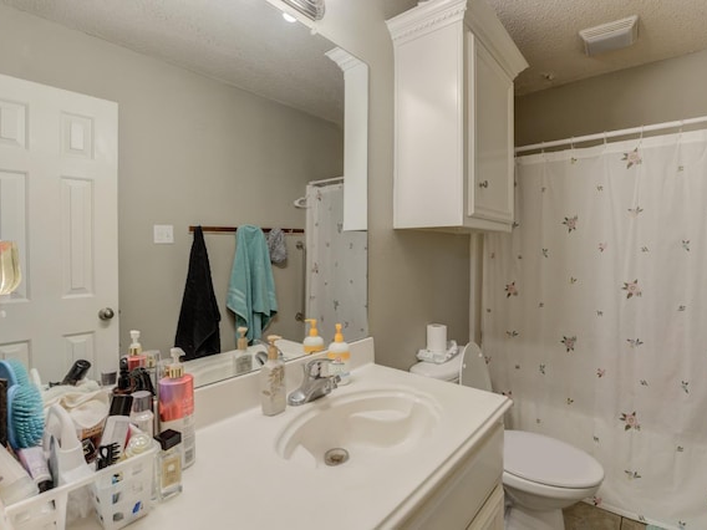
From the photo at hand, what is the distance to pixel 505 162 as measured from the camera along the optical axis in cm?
156

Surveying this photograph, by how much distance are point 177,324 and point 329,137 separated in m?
0.74

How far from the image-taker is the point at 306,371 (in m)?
1.02

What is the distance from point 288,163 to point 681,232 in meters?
1.75

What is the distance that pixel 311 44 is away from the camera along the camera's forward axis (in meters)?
1.18

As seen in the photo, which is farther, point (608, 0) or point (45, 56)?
point (608, 0)

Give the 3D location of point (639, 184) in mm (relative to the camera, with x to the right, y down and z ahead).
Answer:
(1348, -379, 1703)

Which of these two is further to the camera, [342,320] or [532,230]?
[532,230]

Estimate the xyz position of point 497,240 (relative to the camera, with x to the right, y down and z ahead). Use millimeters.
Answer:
(835, -141, 2119)

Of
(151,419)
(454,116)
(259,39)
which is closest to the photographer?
(151,419)

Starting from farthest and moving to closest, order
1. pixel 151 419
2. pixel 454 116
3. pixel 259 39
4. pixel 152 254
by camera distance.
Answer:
pixel 454 116, pixel 259 39, pixel 152 254, pixel 151 419

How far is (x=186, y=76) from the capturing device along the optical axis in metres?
0.90

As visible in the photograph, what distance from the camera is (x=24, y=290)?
673 millimetres

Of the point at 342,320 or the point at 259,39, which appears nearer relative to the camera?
the point at 259,39

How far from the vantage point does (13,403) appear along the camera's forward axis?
544 millimetres

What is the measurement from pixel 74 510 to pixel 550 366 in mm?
2036

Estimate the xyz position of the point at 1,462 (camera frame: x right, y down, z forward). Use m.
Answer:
(-0.43, 0.24, 0.47)

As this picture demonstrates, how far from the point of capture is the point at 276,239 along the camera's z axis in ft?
3.58

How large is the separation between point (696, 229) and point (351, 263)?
1551 mm

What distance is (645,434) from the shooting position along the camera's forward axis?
1706 mm

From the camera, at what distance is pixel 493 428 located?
0.92 metres

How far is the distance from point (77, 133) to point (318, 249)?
2.20 feet

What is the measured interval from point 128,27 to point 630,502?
8.51 ft
